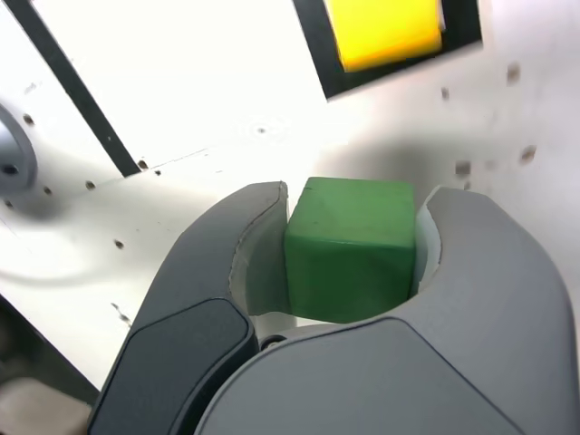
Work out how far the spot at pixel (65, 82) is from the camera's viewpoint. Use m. Close to 0.272 meters.
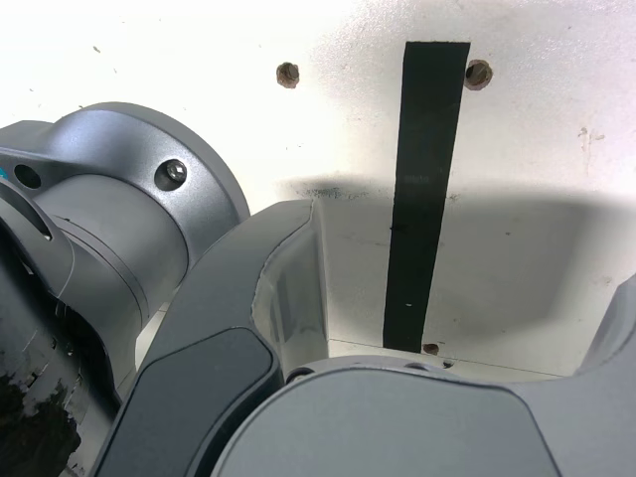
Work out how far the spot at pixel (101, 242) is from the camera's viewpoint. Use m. Close to 0.131 meters.
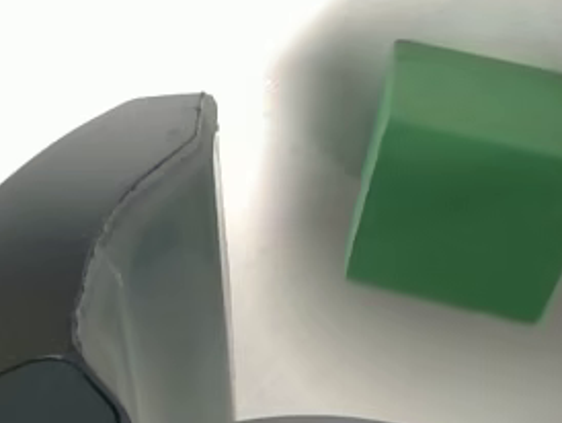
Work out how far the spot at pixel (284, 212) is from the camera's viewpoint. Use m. Close to 0.209 meters.
